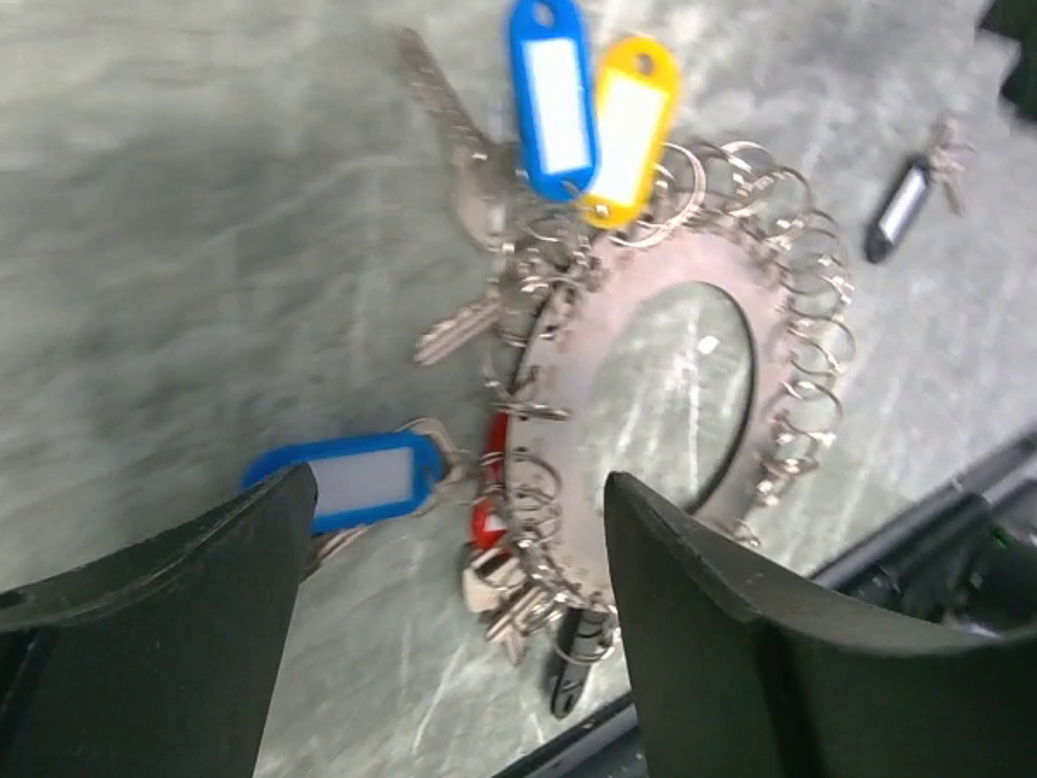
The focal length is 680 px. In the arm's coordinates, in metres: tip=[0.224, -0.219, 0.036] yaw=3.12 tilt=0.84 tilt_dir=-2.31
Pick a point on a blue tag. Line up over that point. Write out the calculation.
Blue tag: pixel (547, 47)
Going straight down, the gripper lands at: (404, 450)
Error right in the picture ≈ 0.037 m
Error up in the picture ≈ 0.095 m
Picture right, in the arm's axes = (cos(yaw), sin(yaw)) = (cos(3.12), sin(3.12)) = (-1.000, 0.022)
Picture up, in the arm's axes = (-sin(yaw), cos(yaw)) = (-0.022, -1.000)
Move = error right × picture right + error up × picture up = 0.037 × (-1.000, 0.022) + 0.095 × (-0.022, -1.000) = (-0.039, -0.094) m
New position = tip + move = (0.224, -0.219) + (-0.039, -0.094) = (0.185, -0.313) m
Distance to move = √((-0.039)² + (-0.094)²) = 0.102 m
Lined up already (within 0.02 m)? 0.102 ≥ 0.02, so no
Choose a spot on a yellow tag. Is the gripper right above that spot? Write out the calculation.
Yellow tag: pixel (641, 73)
Going straight down, the gripper lands at: (404, 450)
Error right in the picture ≈ 0.067 m
Error up in the picture ≈ 0.091 m
Picture right, in the arm's axes = (cos(yaw), sin(yaw)) = (cos(3.12), sin(3.12)) = (-1.000, 0.022)
Picture up, in the arm's axes = (-sin(yaw), cos(yaw)) = (-0.022, -1.000)
Move = error right × picture right + error up × picture up = 0.067 × (-1.000, 0.022) + 0.091 × (-0.022, -1.000) = (-0.069, -0.090) m
New position = tip + move = (0.224, -0.219) + (-0.069, -0.090) = (0.155, -0.309) m
Distance to move = √((-0.069)² + (-0.090)²) = 0.113 m
Lined up (within 0.02 m)? 0.113 ≥ 0.02, so no
